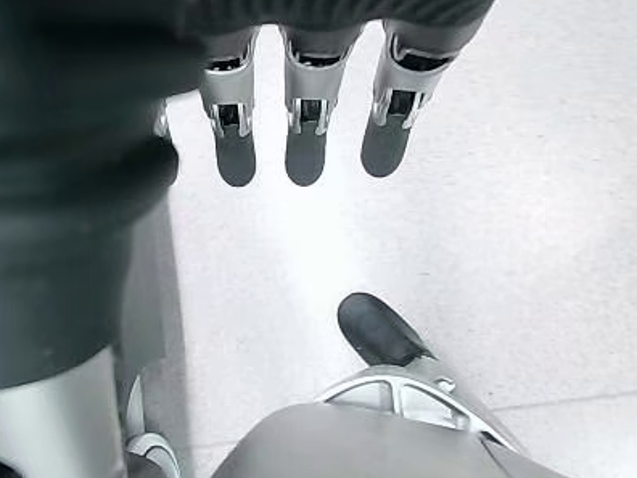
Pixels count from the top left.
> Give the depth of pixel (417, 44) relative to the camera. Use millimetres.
Approximately 131 mm.
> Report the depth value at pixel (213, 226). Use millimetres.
Approximately 667 mm.
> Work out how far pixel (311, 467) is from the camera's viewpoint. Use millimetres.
Approximately 118 mm.
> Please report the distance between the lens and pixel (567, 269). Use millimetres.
Approximately 611 mm.
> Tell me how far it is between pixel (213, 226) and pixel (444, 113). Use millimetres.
Approximately 318 mm.
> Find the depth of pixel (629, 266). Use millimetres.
Approximately 608 mm.
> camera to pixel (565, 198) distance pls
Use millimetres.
Approximately 635 mm.
